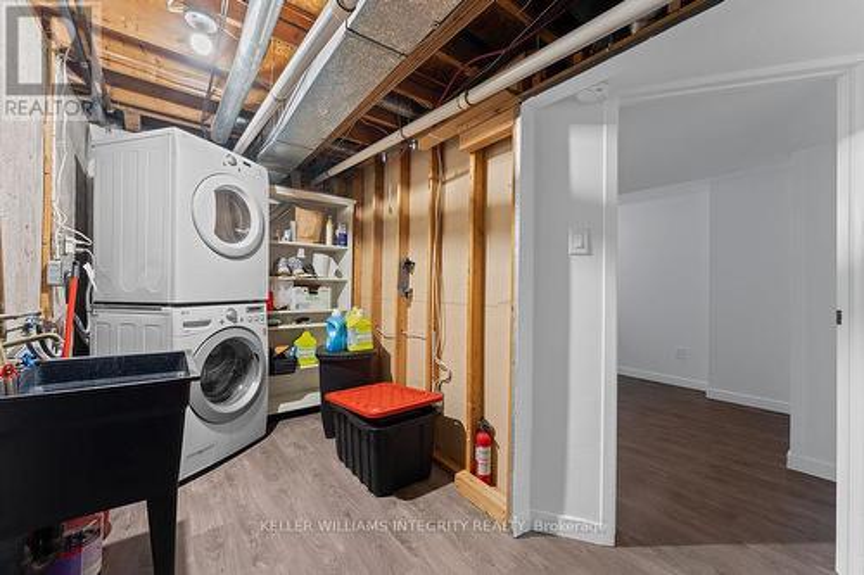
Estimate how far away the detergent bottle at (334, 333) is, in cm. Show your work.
Opposite edges: (336, 309), (334, 352)
Actual size ≈ 35.0 cm
Apparent size = sqrt((336 - 334)^2 + (352 - 309)^2) = 43 px
Focal length ≈ 350 px
Depth = focal length * actual size / apparent size = 350 * 35.0 / 43 = 284.9 cm
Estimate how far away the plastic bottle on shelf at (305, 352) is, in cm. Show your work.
Opposite edges: (304, 331), (308, 368)
Actual size ≈ 34.2 cm
Apparent size = sqrt((308 - 304)^2 + (368 - 331)^2) = 37 px
Depth = focal length * actual size / apparent size = 350 * 34.2 / 37 = 323.5 cm
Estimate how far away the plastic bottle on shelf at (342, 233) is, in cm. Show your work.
Opposite edges: (342, 223), (341, 246)
Actual size ≈ 22.9 cm
Apparent size = sqrt((342 - 341)^2 + (246 - 223)^2) = 23 px
Depth = focal length * actual size / apparent size = 350 * 22.9 / 23 = 348.5 cm
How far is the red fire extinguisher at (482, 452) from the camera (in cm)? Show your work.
Opposite edges: (484, 419), (484, 483)
Actual size ≈ 35.6 cm
Apparent size = 483 - 419 = 64 px
Depth = focal length * actual size / apparent size = 350 * 35.6 / 64 = 194.7 cm
